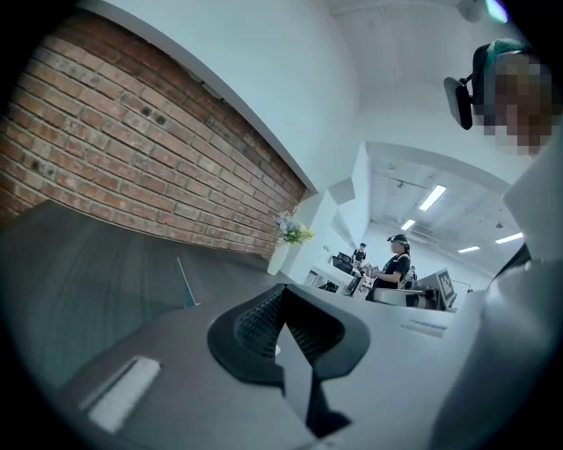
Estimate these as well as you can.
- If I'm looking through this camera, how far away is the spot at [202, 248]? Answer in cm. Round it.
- 61cm.
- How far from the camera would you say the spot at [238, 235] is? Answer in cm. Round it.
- 79cm.
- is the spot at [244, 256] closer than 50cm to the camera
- No.
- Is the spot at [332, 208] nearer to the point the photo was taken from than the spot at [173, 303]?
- No.
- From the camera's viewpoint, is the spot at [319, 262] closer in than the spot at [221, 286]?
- No.
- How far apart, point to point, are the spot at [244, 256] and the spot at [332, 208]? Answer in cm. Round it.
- 93cm.
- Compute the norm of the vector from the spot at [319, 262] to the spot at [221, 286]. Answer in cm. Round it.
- 168cm.
